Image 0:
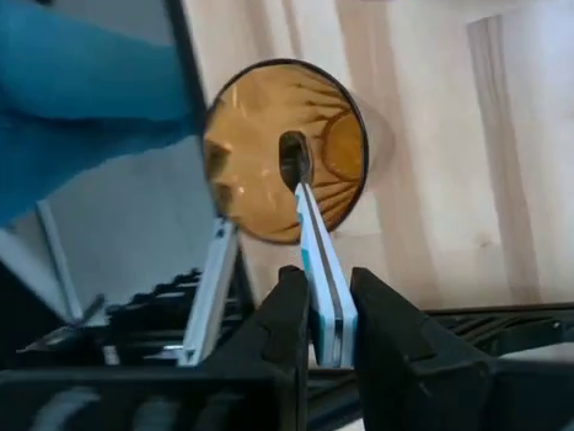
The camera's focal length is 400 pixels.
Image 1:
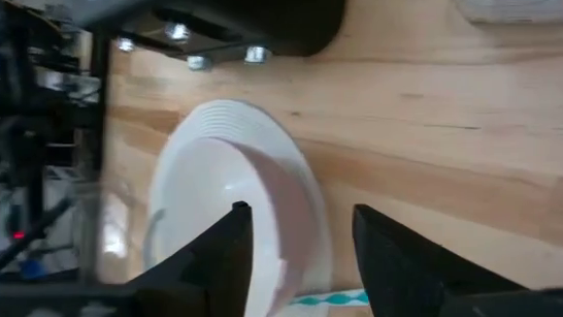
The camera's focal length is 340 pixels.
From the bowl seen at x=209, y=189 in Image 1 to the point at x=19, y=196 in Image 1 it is 103.0 centimetres.
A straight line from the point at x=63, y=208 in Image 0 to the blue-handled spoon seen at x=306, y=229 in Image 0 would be 193.0 centimetres long.
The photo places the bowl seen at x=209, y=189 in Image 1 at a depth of 38.4 centimetres.
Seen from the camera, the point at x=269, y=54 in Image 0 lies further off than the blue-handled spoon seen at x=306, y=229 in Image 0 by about 22.3 centimetres.
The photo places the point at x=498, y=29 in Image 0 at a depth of 27.8 centimetres.
